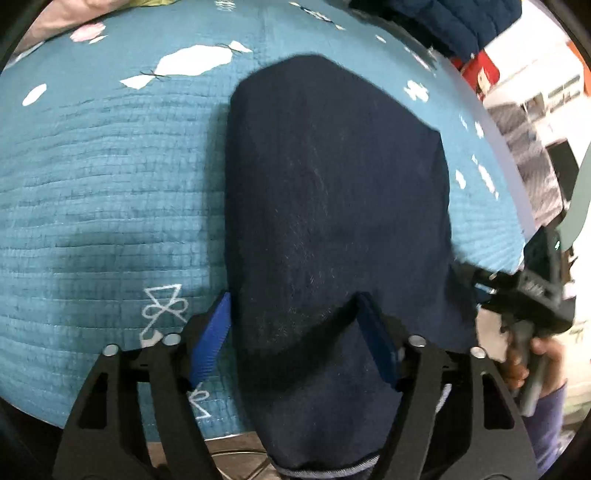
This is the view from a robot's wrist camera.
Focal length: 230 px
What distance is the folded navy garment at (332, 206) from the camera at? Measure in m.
0.138 metres
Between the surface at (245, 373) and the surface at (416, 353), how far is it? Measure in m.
0.097 metres
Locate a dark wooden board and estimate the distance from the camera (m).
can't see any dark wooden board
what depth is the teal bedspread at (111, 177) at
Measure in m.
0.119 metres
